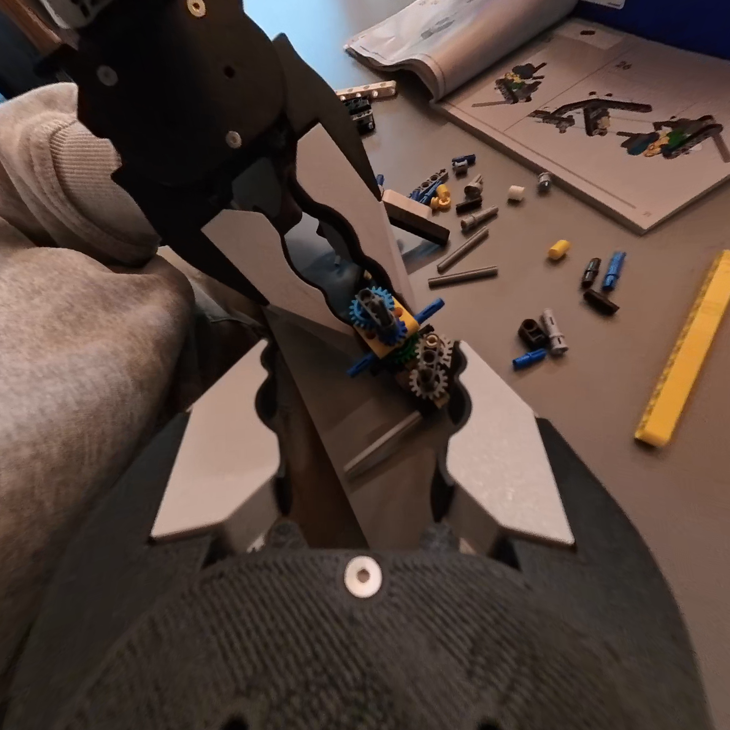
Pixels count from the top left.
Query: Which one is closer to the lens, the spot at pixel (689, 137) or the spot at pixel (26, 437), in this image?
Result: spot at pixel (26, 437)
Query: What's the distance from my viewpoint to the spot at pixel (132, 82) (cm)? Number only.
Result: 11
Query: Determine whether the spot at pixel (440, 70) or the spot at pixel (22, 421) is closer to the camera.
Result: spot at pixel (22, 421)
Query: What's the spatial distance between the spot at pixel (22, 421) and the spot at pixel (132, 82) (cm)? Number only.
Result: 13
Query: As seen in the photo, which lies farther from the camera: the spot at pixel (202, 281) or the spot at pixel (510, 422)?
Result: spot at pixel (202, 281)
Query: If you measured straight from the spot at pixel (26, 437) to the spot at pixel (510, 422) with a ruler, what would you get (cm)? Number only.
Result: 16
Query: Work out how far the spot at pixel (440, 70) is from the spot at pixel (689, 137). (in cm) Number only.
Result: 17
